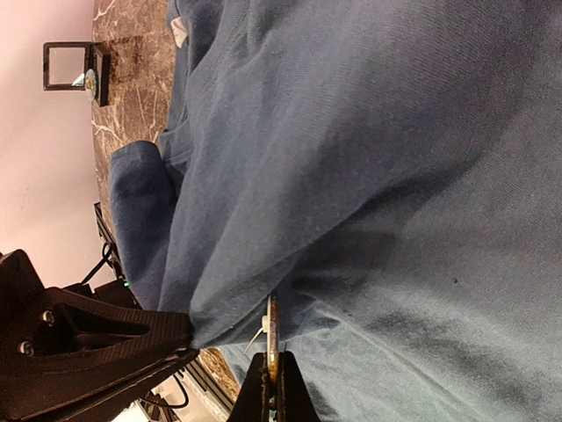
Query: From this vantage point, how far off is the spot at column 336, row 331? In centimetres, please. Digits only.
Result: 13.7
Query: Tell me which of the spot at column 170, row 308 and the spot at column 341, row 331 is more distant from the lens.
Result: spot at column 341, row 331
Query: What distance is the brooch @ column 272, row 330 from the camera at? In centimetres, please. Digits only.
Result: 8.8
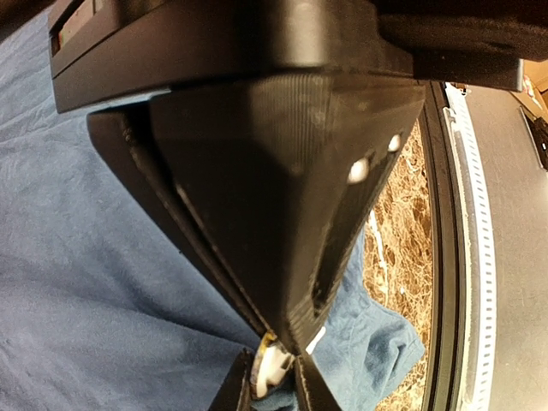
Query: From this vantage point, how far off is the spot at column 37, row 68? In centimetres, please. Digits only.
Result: 18.1
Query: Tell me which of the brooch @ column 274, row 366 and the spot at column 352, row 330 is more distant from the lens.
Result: spot at column 352, row 330
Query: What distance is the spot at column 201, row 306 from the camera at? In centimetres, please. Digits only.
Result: 14.5
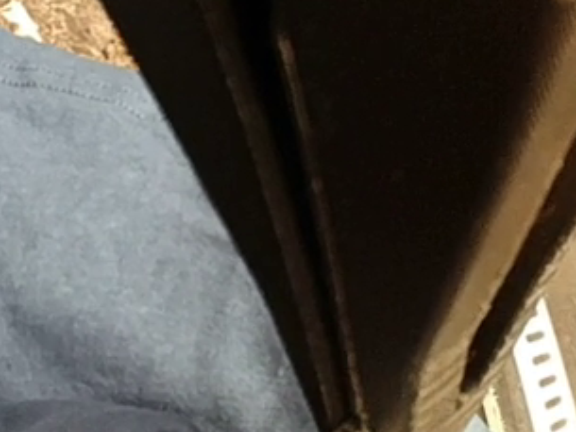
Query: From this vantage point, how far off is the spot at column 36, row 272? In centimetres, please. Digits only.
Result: 16.7
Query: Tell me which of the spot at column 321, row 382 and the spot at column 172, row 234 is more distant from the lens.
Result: spot at column 172, row 234
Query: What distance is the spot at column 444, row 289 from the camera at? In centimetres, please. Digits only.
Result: 4.6
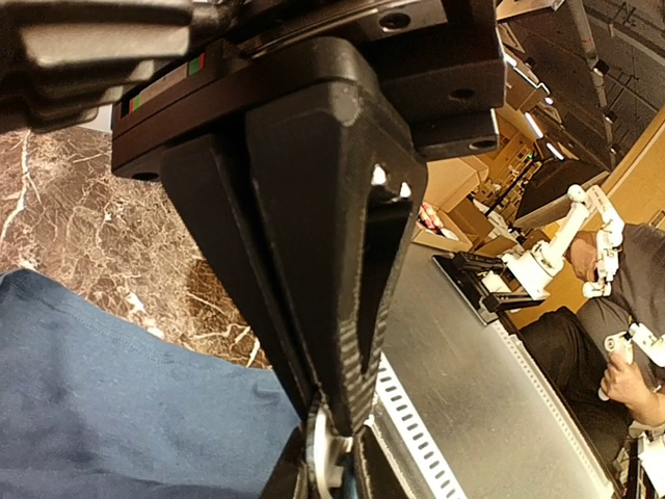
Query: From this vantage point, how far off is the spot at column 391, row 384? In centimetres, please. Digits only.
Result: 33.0
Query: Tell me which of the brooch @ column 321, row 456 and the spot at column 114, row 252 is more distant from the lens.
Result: spot at column 114, row 252
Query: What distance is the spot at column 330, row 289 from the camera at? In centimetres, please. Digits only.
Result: 6.6
